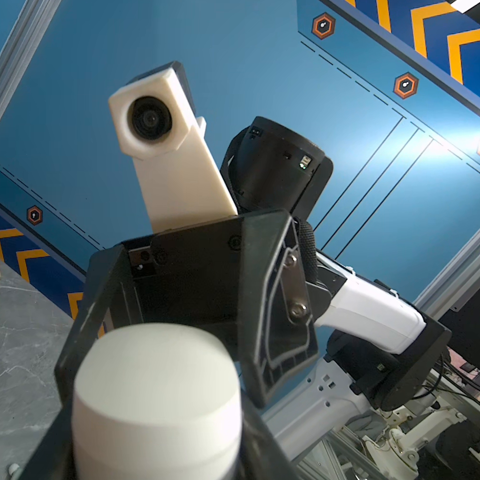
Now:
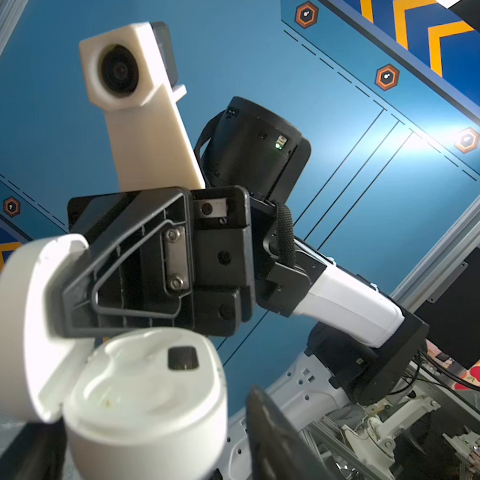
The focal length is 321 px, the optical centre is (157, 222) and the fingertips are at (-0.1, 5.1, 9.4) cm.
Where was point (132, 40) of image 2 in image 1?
[164, 91]
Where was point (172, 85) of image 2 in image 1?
[197, 120]
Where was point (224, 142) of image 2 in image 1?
[248, 161]
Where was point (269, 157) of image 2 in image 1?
[293, 176]
